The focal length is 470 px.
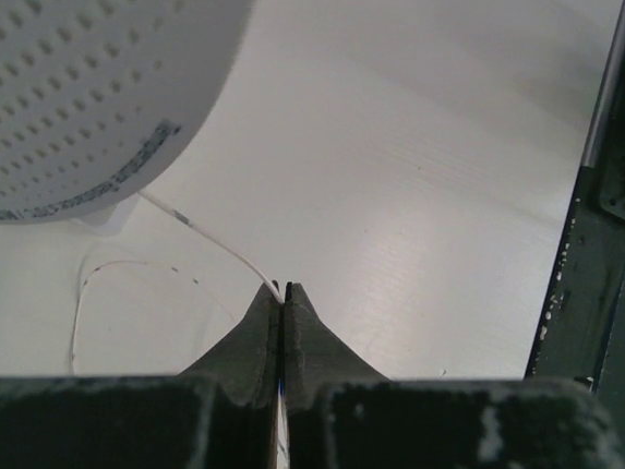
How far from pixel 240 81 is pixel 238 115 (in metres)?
0.024

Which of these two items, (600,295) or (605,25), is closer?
(600,295)

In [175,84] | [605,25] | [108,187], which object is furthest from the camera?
[605,25]

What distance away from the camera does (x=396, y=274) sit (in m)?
0.348

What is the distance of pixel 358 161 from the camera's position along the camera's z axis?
345 millimetres

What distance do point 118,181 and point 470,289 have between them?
1.067 feet

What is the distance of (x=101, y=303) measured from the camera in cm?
28.6

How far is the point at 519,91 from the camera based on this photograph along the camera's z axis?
393mm

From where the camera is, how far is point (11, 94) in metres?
0.070

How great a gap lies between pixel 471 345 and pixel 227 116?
248 millimetres

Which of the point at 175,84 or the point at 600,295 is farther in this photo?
the point at 600,295

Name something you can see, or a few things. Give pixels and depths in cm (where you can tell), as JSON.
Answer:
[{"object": "flange", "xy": [9, 82], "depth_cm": 6.8}, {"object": "thin pale cable", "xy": [205, 240]}]

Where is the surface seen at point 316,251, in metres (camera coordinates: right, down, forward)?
(0.003, 0.012, 0.331)

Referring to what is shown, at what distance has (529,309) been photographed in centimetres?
38.1

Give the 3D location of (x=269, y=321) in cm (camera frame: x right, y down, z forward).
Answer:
(-1.0, 2.0, 10.8)

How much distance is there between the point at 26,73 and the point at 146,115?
0.018 meters

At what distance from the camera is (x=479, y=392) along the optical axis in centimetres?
3.4

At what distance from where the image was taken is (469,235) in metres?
0.369
